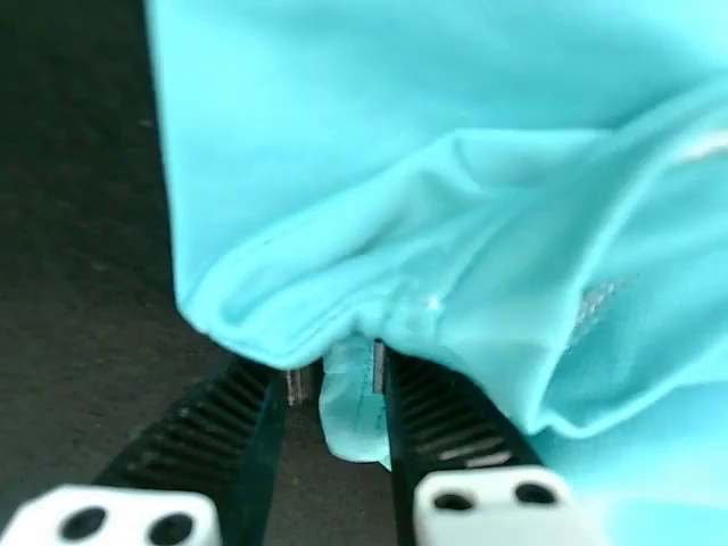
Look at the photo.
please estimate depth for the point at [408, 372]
The distance between the lens and the point at [408, 372] is 0.110 m.
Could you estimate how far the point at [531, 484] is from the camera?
The distance from the camera to the point at [531, 484] comes out to 0.078 m.
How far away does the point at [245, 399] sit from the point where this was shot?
From the look of it, the point at [245, 399] is 0.102 m from the camera.
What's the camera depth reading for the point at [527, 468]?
The z-distance from the camera to the point at [527, 468] is 0.081 m.
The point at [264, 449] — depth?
The point at [264, 449] has a depth from the camera of 0.102 m.
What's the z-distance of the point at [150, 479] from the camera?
The point at [150, 479] sits 0.080 m from the camera.
